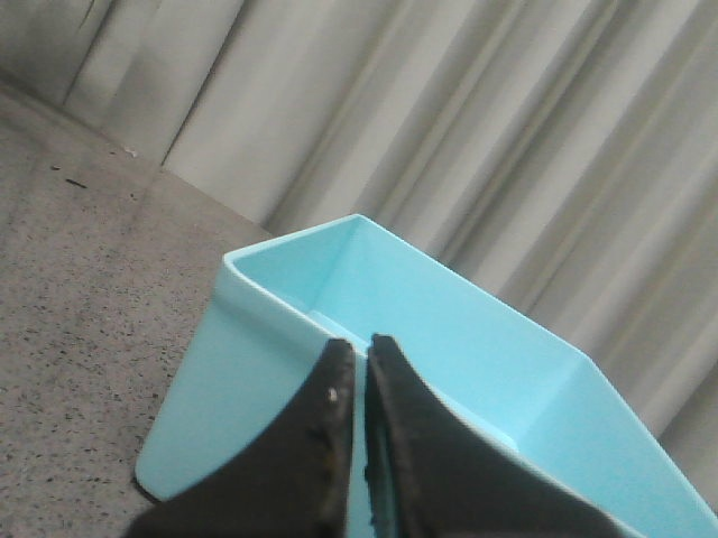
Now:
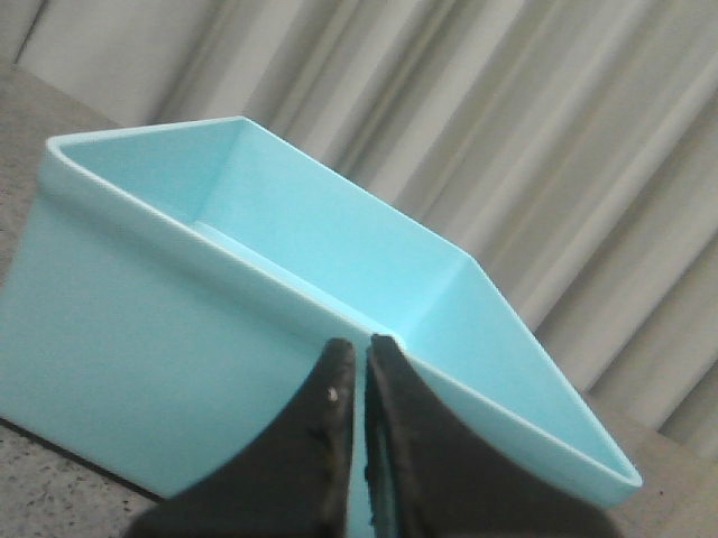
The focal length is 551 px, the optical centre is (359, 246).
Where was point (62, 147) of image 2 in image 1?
[230, 258]
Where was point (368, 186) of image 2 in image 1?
[471, 277]
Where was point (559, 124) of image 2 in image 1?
[674, 217]
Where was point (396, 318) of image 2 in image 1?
[507, 418]
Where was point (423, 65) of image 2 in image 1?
[527, 160]
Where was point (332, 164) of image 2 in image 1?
[436, 254]
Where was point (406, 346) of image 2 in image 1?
[515, 446]
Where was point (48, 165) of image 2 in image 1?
[221, 275]
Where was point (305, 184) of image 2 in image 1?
[414, 276]
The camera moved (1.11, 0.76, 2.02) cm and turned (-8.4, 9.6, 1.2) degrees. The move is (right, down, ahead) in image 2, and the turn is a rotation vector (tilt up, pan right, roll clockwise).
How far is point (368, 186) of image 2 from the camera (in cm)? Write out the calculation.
Same point in image 1: (471, 277)
Lens distortion: small
With the camera's turn undone = (471, 277) rotated by (8.4, -9.6, -1.2) degrees = (377, 195)
Disparity in x = 377 − 368 = 9 px, too small to triangulate
Estimated depth ≈ 67.5 cm
